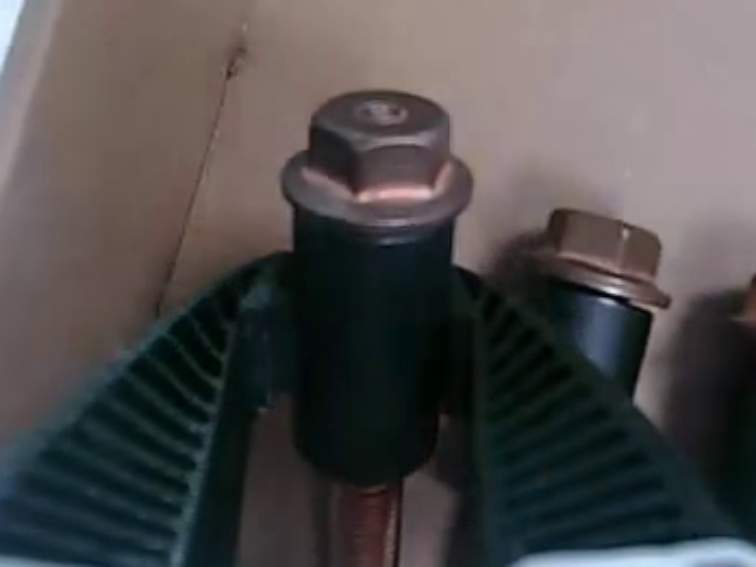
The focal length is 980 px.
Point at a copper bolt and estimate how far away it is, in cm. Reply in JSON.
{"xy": [363, 513], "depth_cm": 12.7}
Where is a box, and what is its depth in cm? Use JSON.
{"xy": [744, 9], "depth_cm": 14.9}
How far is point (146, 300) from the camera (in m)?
0.155
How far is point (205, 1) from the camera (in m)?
0.150
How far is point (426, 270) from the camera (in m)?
0.118
